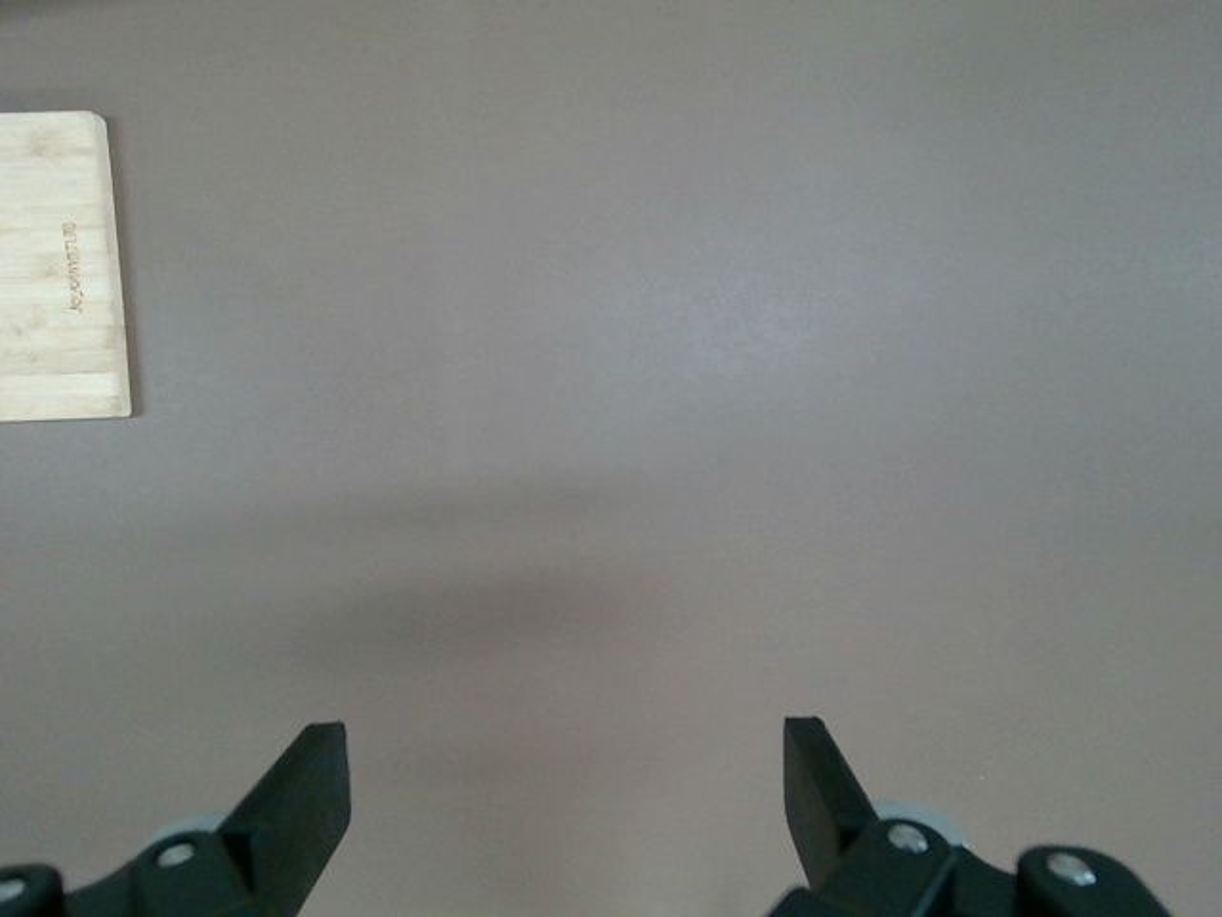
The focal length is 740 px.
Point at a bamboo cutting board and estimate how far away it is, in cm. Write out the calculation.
Pixel: (62, 295)
Opposite edges: (65, 113), (65, 417)
Apparent size = 417 - 113 = 304 px
Real size ≈ 24.0 cm
Depth = focal length · real size / apparent size = 740 · 24.0 / 304 = 58.4 cm
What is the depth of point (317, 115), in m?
0.587
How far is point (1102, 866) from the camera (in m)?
0.094
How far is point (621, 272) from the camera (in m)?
0.596
